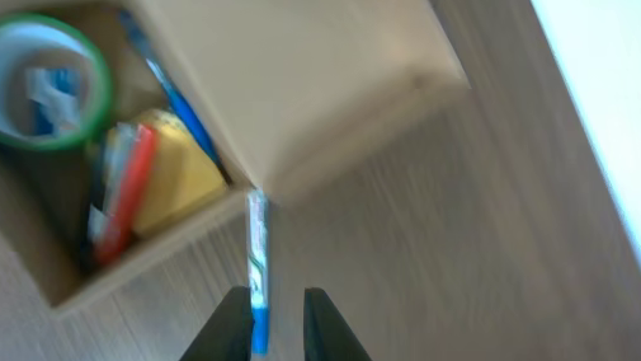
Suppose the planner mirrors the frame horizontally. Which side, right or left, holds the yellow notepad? right
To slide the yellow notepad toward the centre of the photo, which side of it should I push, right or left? left
